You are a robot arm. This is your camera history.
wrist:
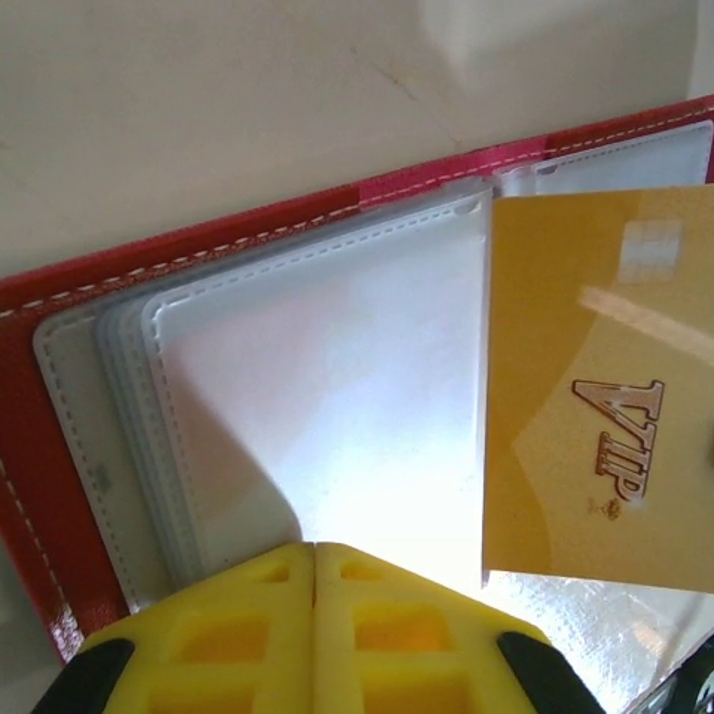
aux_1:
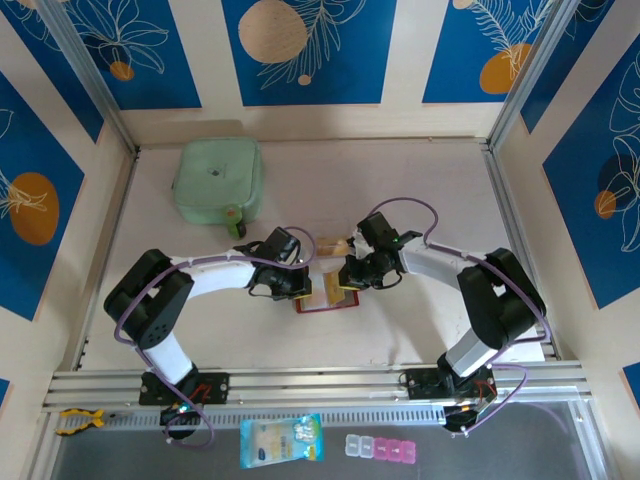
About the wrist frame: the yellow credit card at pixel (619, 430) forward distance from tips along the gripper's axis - 0.8 inches
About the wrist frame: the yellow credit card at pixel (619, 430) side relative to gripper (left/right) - Right
